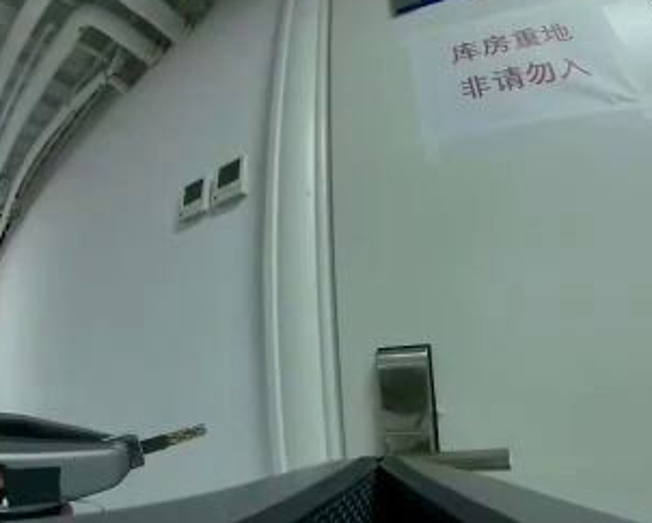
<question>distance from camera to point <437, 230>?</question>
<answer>0.39 m</answer>
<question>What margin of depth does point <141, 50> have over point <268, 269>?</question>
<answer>0.46 m</answer>
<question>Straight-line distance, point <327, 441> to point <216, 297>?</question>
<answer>0.31 m</answer>
